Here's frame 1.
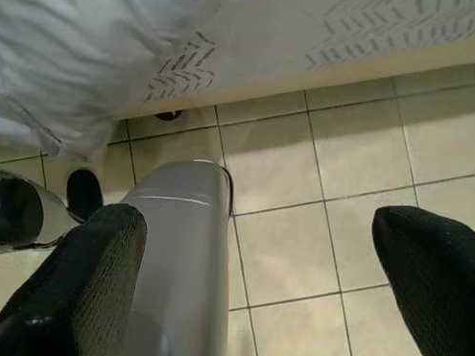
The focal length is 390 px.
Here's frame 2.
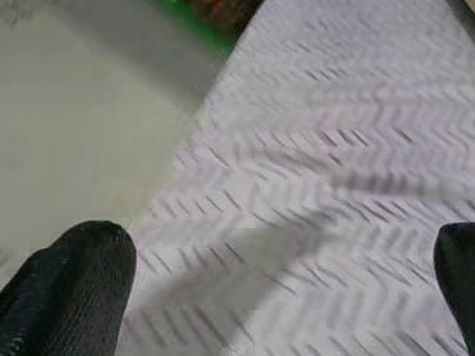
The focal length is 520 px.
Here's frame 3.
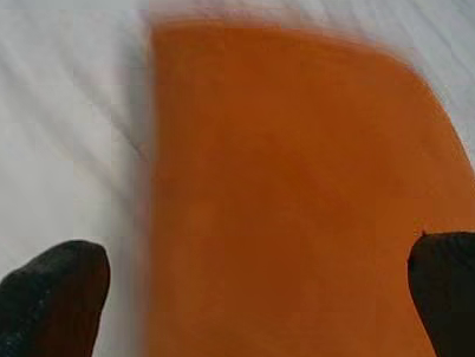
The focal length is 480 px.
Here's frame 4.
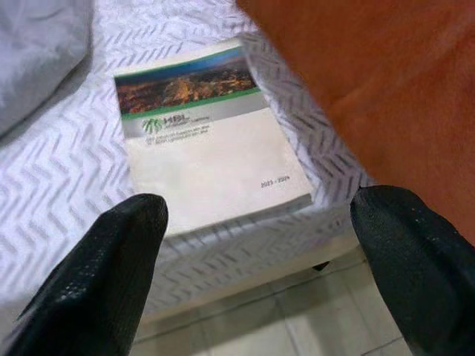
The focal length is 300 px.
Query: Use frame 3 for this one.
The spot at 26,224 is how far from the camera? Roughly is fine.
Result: The depth is 25 cm.
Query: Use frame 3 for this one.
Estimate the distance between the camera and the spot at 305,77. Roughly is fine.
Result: Maybe 28 cm.
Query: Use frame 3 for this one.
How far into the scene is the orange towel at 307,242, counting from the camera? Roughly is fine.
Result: Maybe 20 cm.
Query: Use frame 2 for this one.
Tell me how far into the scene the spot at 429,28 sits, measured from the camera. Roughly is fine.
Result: Its depth is about 69 cm.
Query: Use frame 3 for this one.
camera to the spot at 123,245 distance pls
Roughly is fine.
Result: It's 27 cm away.
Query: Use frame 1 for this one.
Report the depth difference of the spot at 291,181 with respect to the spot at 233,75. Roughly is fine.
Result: It's 21 cm farther away.
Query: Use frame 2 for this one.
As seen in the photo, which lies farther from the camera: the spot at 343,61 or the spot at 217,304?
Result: The spot at 343,61 sits farther back.
